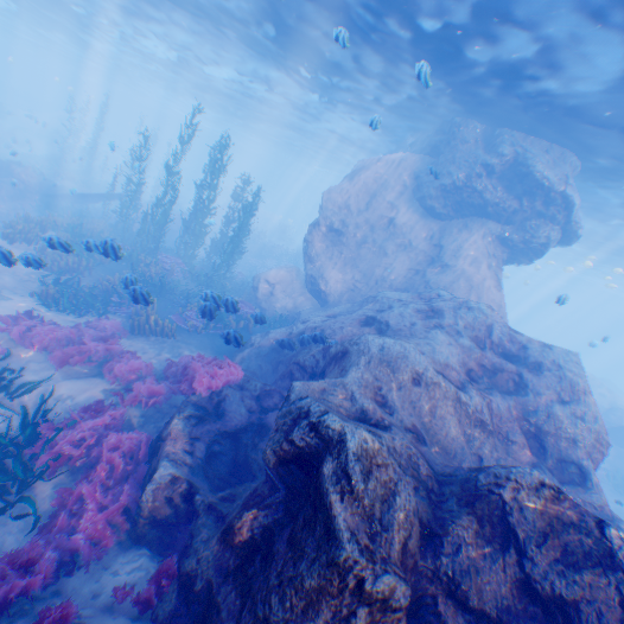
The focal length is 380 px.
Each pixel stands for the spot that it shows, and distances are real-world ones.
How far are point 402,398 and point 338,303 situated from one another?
10135 millimetres

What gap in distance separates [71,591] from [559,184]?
18.5 m

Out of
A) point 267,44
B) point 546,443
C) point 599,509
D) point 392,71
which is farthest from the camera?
point 267,44

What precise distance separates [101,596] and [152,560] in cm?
79

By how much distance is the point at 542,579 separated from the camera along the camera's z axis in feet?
14.5

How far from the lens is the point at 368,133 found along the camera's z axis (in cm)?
2558

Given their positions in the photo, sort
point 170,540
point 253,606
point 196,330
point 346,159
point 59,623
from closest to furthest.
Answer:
point 253,606
point 59,623
point 170,540
point 196,330
point 346,159

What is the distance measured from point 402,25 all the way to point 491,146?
7067 mm

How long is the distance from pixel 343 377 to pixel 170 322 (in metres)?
9.28

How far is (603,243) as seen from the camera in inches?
1148

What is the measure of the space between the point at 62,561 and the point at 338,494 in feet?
14.7

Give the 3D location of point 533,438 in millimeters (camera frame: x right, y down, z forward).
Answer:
(5096, 2874, 8870)

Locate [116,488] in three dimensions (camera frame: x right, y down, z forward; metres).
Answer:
(-3.43, 3.08, 6.93)

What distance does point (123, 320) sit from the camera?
543 inches

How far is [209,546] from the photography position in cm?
509

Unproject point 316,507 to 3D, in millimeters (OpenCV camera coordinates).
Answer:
(52, 2174, 4405)

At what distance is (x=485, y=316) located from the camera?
37.1 feet

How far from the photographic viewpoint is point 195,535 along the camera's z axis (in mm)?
5534

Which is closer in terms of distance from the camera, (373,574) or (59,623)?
(373,574)

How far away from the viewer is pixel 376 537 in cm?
405

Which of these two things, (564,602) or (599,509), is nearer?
(564,602)

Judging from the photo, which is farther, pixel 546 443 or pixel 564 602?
pixel 546 443

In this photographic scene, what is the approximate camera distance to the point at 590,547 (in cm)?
439
